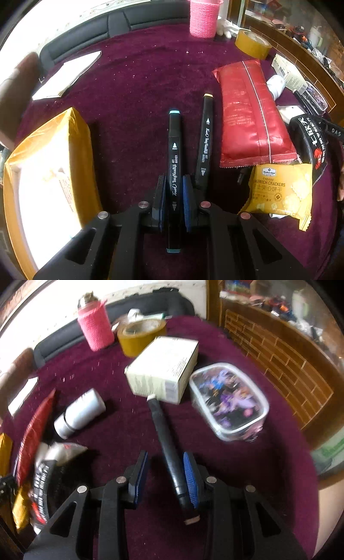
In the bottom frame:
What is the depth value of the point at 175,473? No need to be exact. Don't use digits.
eleven centimetres
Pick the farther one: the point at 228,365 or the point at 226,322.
the point at 226,322
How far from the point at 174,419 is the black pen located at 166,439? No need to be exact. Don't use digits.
three centimetres
